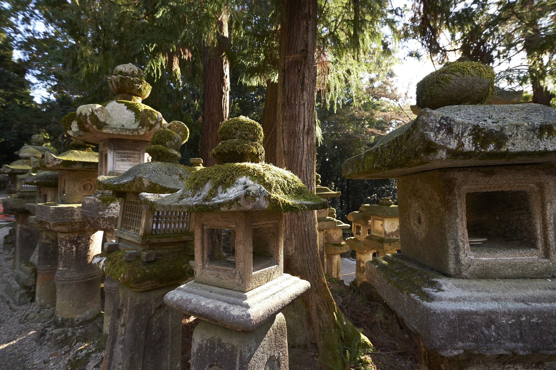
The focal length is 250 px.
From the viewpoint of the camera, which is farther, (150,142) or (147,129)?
(147,129)

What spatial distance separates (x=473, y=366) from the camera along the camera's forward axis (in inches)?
55.6

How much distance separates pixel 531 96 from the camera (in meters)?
4.09

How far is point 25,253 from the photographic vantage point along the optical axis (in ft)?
25.4

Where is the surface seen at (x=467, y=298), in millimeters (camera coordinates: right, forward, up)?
(957, 1282, -571)

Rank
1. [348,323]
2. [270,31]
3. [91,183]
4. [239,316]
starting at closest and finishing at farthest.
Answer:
[239,316]
[348,323]
[270,31]
[91,183]

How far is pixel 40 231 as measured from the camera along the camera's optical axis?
19.2 ft

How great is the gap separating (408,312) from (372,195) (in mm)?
15405

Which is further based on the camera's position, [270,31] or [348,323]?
[270,31]

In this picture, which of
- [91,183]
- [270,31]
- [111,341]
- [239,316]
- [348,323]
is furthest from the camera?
[91,183]

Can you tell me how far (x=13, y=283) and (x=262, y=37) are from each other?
30.8ft

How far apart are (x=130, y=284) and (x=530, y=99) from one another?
20.1ft

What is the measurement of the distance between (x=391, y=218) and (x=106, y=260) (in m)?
5.73

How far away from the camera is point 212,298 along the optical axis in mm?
1684

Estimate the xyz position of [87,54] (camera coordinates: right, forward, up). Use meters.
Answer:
(-4.07, 5.42, 2.78)

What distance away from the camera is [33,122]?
11070 mm

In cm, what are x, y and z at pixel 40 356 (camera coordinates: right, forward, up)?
(-421, 450, -302)

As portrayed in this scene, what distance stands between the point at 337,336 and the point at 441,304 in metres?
2.39

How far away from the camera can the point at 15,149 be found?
12445 mm

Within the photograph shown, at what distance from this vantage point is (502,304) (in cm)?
127

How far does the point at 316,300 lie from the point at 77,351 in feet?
14.5

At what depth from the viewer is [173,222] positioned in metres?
3.01

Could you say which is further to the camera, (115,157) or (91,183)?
(91,183)
